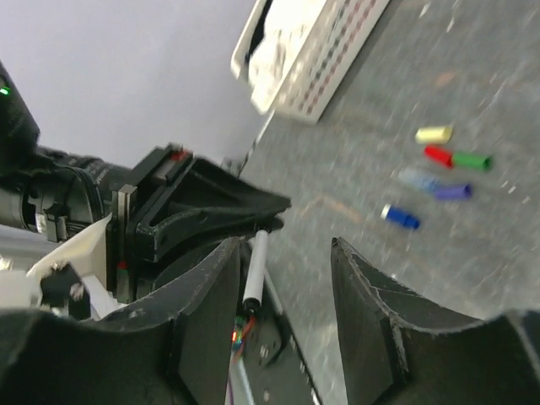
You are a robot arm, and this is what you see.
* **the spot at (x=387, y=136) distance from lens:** 37.5 cm.
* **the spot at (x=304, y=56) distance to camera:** 43.0 cm.
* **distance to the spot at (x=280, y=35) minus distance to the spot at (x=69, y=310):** 29.5 cm.
